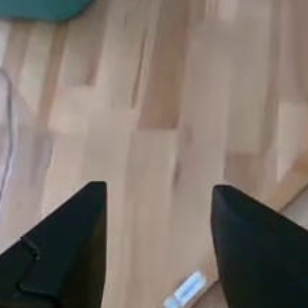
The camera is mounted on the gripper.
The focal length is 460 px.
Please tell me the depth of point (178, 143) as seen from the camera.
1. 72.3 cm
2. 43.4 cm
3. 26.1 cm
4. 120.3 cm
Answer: 2.
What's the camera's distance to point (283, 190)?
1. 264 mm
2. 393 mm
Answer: 2.
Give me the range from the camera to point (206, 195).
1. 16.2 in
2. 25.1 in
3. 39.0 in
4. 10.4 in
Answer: 1.
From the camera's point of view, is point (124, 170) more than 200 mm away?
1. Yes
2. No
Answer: 1.
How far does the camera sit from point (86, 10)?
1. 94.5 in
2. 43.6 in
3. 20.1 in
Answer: 3.
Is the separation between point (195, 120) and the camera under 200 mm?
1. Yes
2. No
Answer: 2.
